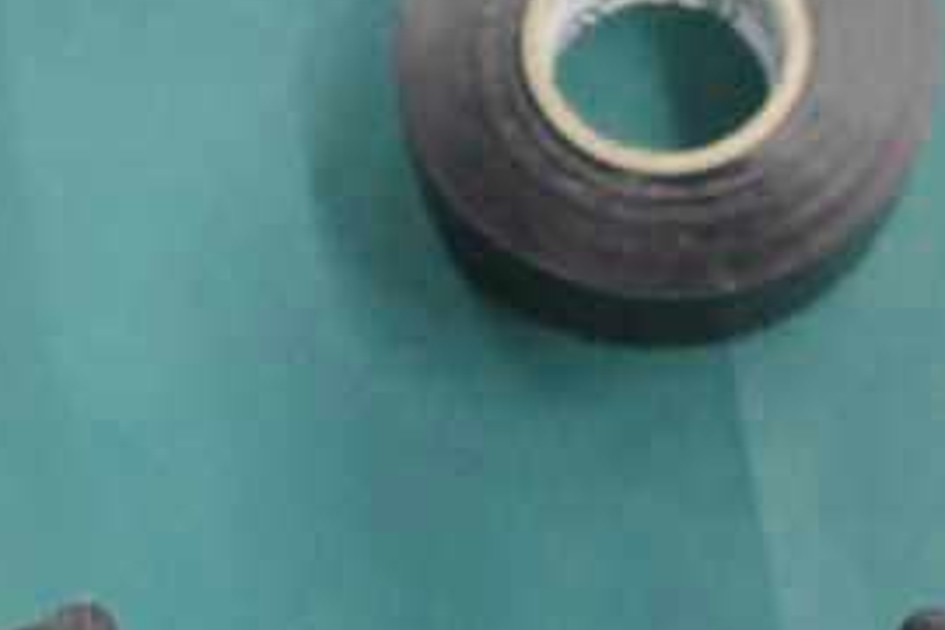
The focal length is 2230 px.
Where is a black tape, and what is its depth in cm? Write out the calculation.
Location: (596, 246)
Endpoints: (400, 73), (936, 73)
Size in the image = 936 - 400 = 536 px
True size ≈ 6.9 cm
Distance = focal length × true size / size in the image = 2230 × 6.9 / 536 = 28.7 cm
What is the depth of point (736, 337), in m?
0.296
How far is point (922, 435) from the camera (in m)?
0.292
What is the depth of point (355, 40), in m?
0.310
